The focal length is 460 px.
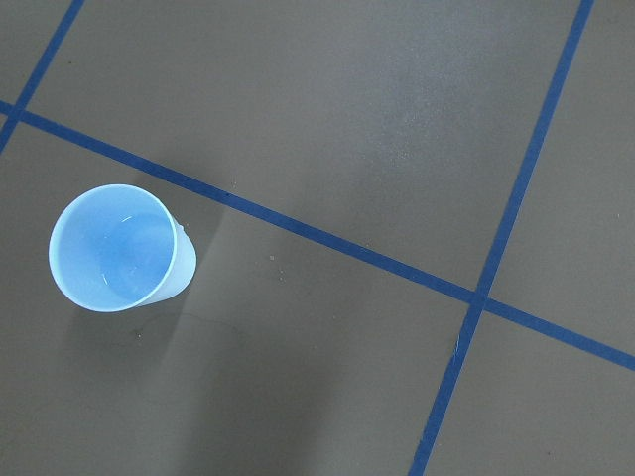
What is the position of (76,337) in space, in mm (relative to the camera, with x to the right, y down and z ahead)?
(-183, 77, 347)

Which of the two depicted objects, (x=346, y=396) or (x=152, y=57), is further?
(x=152, y=57)

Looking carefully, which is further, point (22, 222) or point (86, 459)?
point (22, 222)

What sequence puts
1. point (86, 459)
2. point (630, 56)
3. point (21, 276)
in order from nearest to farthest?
point (86, 459)
point (21, 276)
point (630, 56)

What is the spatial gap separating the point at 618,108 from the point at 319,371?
32.3 cm

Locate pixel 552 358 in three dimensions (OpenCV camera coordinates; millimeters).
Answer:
(177, 92, 344)

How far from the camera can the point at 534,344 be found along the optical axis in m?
0.346

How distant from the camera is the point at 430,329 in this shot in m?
0.348

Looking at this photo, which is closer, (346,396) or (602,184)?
(346,396)

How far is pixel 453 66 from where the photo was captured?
0.382 metres

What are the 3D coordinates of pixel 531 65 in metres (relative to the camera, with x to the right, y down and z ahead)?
(0.178, -0.142, 0.381)

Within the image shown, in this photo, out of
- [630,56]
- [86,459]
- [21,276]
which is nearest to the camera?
[86,459]

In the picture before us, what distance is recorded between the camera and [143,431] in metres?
0.336

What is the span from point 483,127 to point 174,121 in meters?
0.253

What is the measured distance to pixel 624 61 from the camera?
381mm

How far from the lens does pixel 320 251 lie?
1.173ft

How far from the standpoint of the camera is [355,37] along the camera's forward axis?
38.7 cm

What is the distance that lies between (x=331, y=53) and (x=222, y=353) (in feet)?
0.852

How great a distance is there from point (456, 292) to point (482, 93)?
165 millimetres

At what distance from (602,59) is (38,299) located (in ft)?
1.627

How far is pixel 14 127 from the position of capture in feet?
1.223

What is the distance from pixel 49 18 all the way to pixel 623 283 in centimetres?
51.7

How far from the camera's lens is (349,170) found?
1.207 feet
